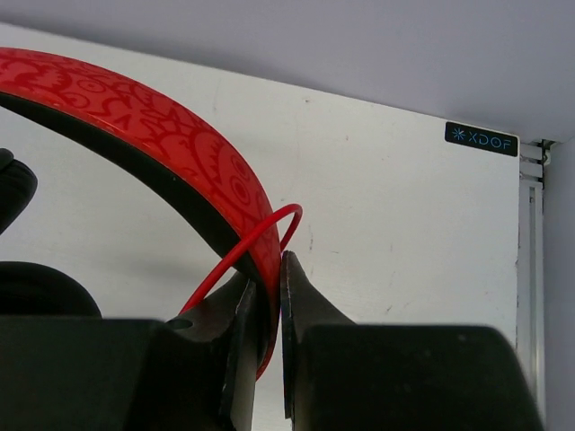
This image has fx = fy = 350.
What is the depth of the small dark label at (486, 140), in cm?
51.8
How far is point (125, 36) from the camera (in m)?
0.513
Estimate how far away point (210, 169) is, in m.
0.098
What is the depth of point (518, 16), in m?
0.355
